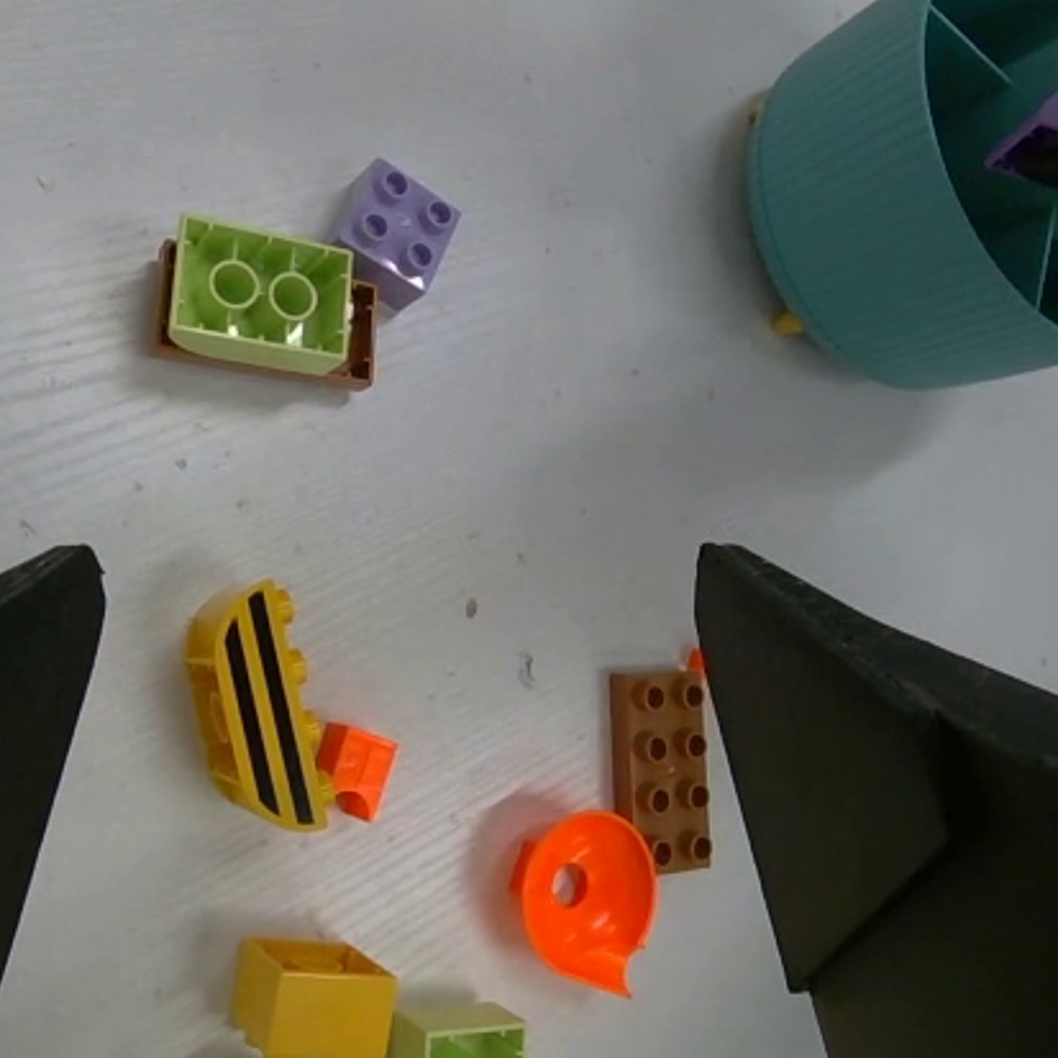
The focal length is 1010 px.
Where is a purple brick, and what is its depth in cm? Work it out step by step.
Location: (398, 226)
Edge pixels: (362, 279), (425, 185)
Apparent size = √((425 − 362)² + (279 − 185)²) = 113 px
True size ≈ 3.6 cm
Distance = focal length × true size ÷ apparent size = 1010 × 3.6 ÷ 113 = 32.2 cm
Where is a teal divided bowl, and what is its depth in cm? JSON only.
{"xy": [938, 270], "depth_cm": 32.3}
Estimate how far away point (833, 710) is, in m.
0.099
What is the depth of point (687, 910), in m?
0.329
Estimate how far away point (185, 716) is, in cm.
26.7
